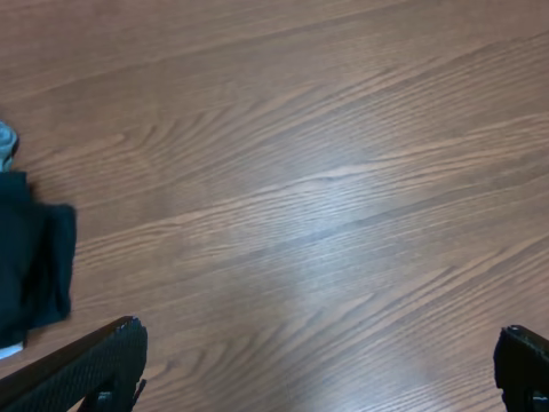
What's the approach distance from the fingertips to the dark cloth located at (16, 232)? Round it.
approx. 9 inches
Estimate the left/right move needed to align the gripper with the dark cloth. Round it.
12 inches to the left
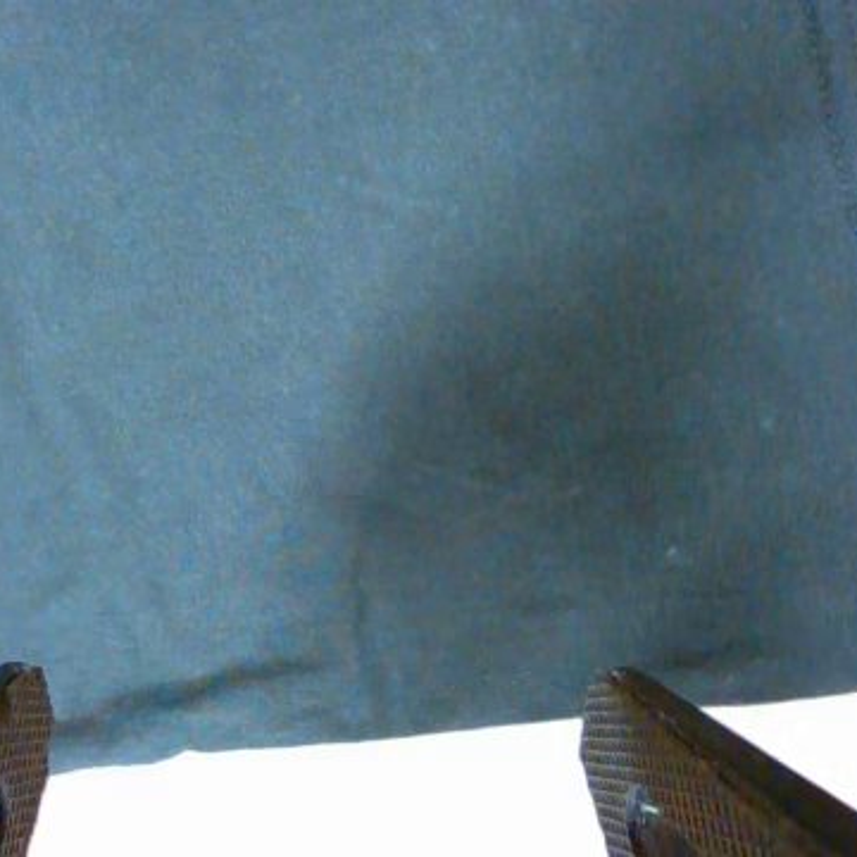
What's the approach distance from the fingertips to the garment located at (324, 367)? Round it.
approx. 4 inches
